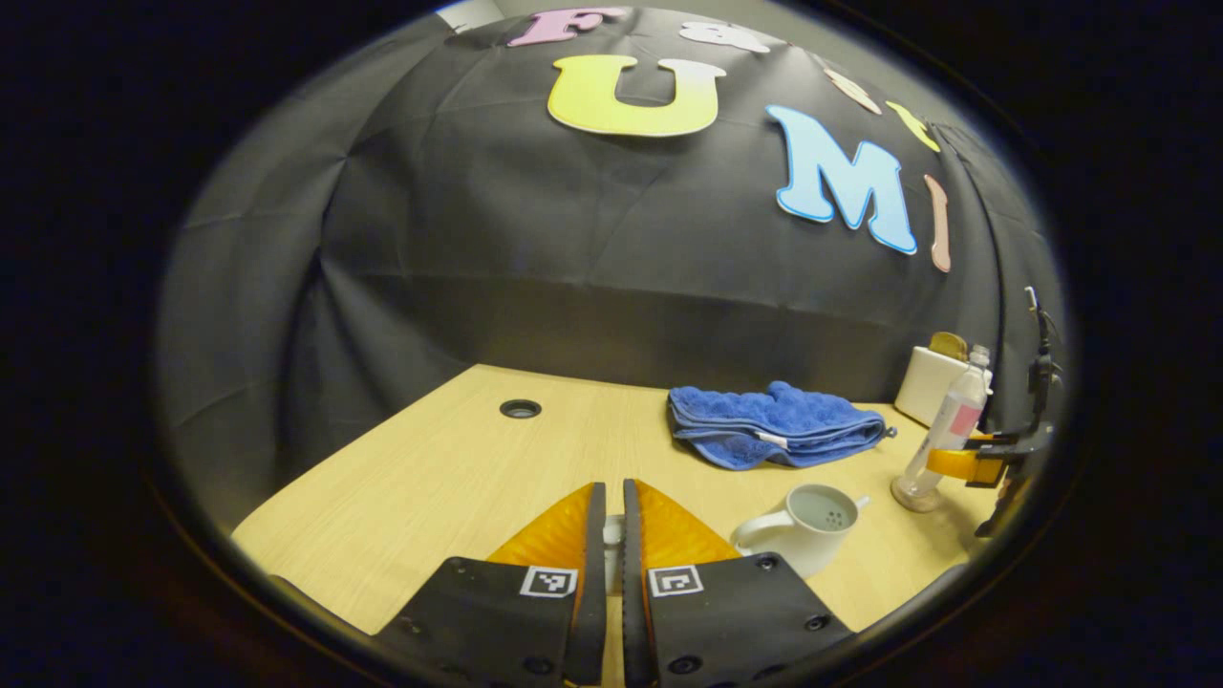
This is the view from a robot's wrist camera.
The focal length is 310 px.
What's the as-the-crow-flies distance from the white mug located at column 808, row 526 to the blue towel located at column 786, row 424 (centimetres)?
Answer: About 24.2cm
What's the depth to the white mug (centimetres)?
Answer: About 13.2cm
